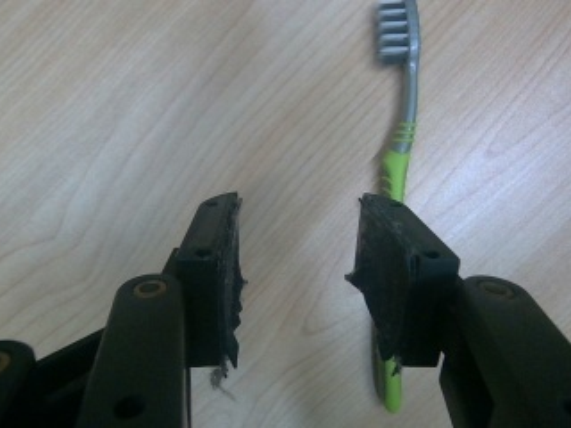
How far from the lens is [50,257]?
178 millimetres

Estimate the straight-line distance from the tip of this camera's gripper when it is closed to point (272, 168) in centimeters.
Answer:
7.2

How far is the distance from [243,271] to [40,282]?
9.8cm

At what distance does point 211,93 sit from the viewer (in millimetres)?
177

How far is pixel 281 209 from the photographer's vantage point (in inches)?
7.08

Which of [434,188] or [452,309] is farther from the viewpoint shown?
[434,188]

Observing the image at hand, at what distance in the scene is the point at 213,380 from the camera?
0.181 metres

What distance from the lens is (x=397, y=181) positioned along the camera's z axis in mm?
171

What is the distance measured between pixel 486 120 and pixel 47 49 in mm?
206

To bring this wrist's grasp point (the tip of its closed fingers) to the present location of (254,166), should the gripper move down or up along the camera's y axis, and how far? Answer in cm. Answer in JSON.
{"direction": "up", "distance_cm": 2.9}

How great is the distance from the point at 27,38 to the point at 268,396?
20.4cm

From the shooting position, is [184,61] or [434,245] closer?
[434,245]

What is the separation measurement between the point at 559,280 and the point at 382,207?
13.3 cm

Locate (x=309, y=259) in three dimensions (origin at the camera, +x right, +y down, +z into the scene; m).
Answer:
(0.011, 0.021, 0.181)

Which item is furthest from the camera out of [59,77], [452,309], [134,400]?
[59,77]

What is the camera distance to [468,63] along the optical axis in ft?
0.589

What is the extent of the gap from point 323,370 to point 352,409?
2.3 cm

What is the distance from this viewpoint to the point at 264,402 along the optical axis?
18.2 centimetres

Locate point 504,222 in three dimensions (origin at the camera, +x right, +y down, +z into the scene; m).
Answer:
(0.099, 0.004, 0.181)

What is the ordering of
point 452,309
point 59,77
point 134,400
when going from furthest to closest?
point 59,77, point 452,309, point 134,400

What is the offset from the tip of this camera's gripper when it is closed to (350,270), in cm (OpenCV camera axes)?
(2.7, 1.8, 6.7)

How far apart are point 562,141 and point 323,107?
4.29 inches

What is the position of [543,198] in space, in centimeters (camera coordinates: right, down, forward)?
(11.7, -0.7, 18.1)

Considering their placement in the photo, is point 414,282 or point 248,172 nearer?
point 414,282

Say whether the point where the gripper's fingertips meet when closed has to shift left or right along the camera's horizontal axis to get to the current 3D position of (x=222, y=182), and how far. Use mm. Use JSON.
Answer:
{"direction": "left", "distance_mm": 33}

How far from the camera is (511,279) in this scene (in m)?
0.182

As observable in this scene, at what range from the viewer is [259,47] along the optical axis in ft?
0.582
